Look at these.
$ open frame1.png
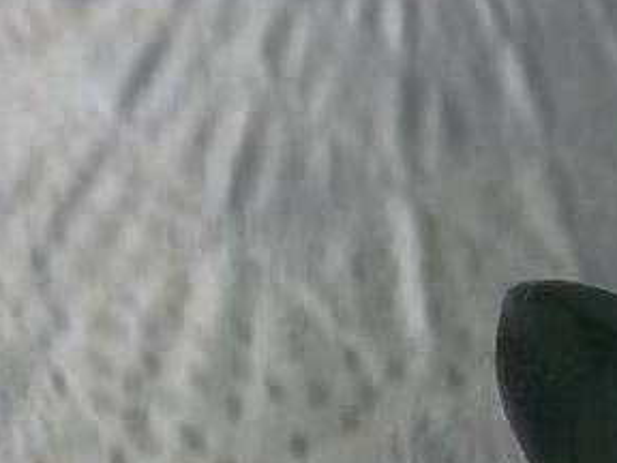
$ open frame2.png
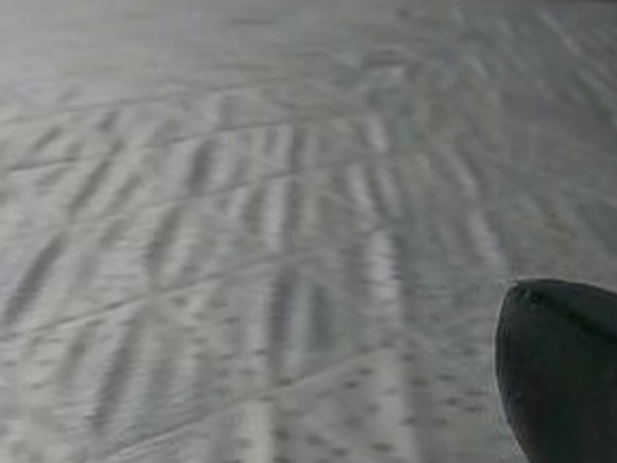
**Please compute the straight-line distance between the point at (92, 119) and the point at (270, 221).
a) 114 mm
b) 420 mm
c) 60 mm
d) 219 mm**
d)

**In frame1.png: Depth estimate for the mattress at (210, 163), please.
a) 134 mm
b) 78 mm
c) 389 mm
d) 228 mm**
c)

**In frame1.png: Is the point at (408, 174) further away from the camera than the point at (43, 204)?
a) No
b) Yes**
b)

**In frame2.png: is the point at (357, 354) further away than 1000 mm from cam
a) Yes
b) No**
b)

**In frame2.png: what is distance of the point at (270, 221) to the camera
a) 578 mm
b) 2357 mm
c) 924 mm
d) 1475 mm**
a)

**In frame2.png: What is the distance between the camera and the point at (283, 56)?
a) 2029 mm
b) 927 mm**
b)

